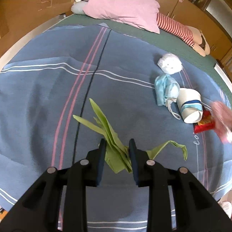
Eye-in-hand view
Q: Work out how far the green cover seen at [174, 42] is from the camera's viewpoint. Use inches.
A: 21.4
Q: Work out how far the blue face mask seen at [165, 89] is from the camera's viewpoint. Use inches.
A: 9.5
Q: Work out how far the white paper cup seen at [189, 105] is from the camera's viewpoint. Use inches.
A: 8.9
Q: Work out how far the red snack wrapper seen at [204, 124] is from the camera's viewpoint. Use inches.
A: 8.8
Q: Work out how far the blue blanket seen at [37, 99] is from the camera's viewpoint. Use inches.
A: 7.1
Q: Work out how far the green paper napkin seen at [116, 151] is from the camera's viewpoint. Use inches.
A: 4.7
